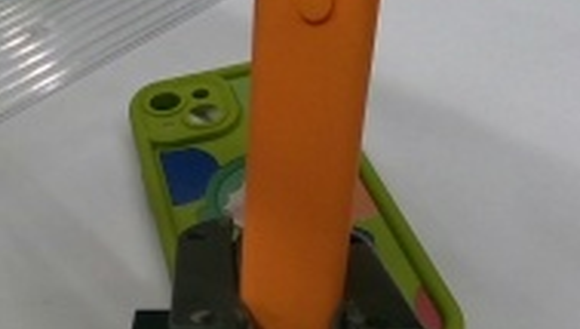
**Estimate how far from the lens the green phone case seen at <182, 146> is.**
24.5 centimetres

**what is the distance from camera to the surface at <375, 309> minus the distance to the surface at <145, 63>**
-22.5 centimetres

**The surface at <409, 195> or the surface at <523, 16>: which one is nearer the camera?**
the surface at <409, 195>

